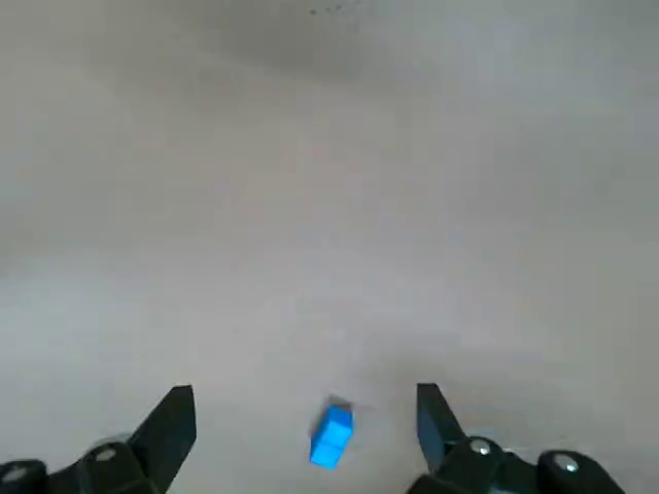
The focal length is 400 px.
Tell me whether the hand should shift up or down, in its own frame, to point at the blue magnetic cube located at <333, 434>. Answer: down
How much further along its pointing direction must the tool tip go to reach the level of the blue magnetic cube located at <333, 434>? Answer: 13.1 centimetres
